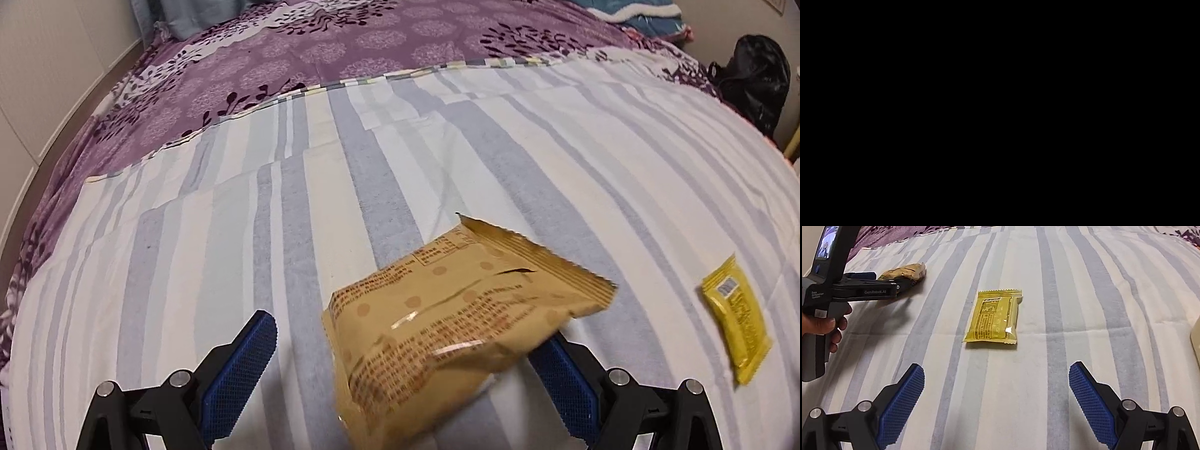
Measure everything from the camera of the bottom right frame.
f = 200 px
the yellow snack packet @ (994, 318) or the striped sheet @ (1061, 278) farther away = the striped sheet
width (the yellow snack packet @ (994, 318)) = 49 millimetres
